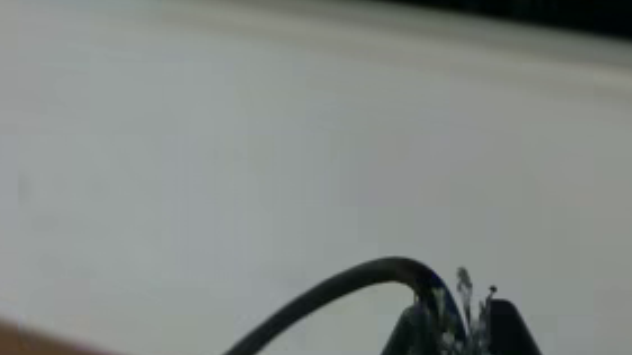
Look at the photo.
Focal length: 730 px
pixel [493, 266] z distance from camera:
22.3 in.
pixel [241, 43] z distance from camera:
23.1 in.
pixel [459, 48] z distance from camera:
20.2 in.
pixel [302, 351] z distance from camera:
26.9 in.
